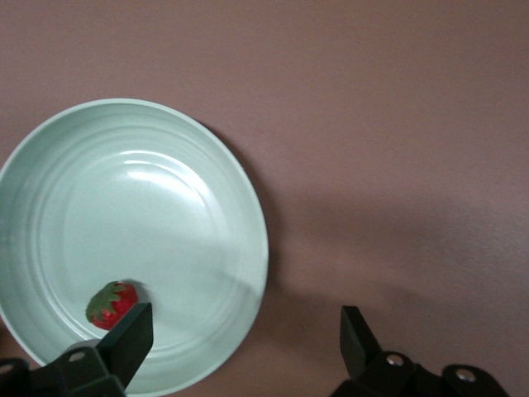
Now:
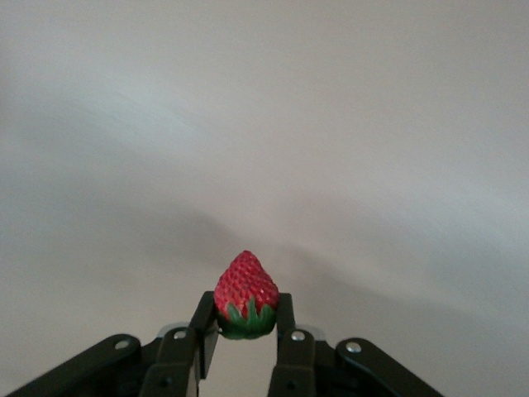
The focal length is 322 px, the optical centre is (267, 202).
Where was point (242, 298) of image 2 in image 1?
moved
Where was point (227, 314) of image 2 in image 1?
moved
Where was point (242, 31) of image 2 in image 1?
out of view
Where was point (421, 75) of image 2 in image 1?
out of view
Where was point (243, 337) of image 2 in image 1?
moved
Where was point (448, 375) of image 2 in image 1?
out of view
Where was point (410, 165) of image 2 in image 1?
out of view
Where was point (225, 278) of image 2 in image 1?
moved
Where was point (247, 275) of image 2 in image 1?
moved
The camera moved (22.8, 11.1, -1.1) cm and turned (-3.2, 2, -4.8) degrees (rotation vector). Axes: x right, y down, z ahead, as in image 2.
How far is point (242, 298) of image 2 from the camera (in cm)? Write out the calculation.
Match in image 1: it moved, so can't triangulate
Depth by eye ≈ 13.9 cm
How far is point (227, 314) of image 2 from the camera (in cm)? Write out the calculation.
Match in image 1: it moved, so can't triangulate
Depth by eye ≈ 14.0 cm
